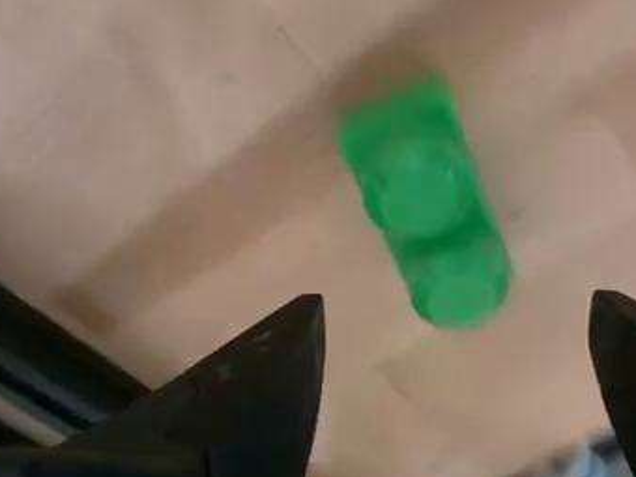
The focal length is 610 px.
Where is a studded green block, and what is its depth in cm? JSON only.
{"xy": [425, 210], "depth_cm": 15.9}
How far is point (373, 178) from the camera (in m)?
0.157
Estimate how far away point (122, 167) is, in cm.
18.7
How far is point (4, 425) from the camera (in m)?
0.215
